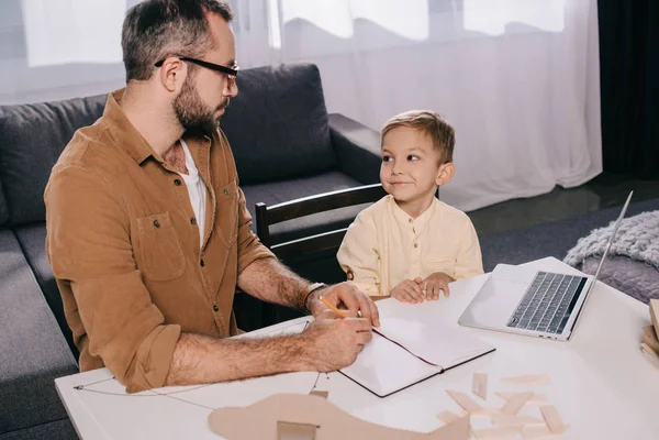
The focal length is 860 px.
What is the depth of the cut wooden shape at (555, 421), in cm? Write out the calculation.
Edge pixels: (542, 405), (561, 432)
Physical span ≈ 5.1 cm
Span in pixels = √((561 − 542)² + (432 − 405)²) = 33 px
Distance from the camera = focal length × physical span / span in pixels = 860 × 5.1 / 33 = 132.9 cm
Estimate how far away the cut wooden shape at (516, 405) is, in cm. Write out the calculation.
Edge pixels: (527, 392), (507, 415)
Physical span ≈ 4.9 cm
Span in pixels = √((527 − 507)² + (415 − 392)²) = 30 px
Distance from the camera = focal length × physical span / span in pixels = 860 × 4.9 / 30 = 140.5 cm
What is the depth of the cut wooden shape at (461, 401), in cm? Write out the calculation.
Edge pixels: (446, 390), (481, 409)
Physical span ≈ 6.5 cm
Span in pixels = √((481 − 446)² + (409 − 390)²) = 40 px
Distance from the camera = focal length × physical span / span in pixels = 860 × 6.5 / 40 = 139.8 cm
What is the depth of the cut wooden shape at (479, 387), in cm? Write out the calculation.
Edge pixels: (482, 372), (481, 398)
Physical span ≈ 4.3 cm
Span in pixels = √((482 − 481)² + (398 − 372)²) = 26 px
Distance from the camera = focal length × physical span / span in pixels = 860 × 4.3 / 26 = 142.2 cm
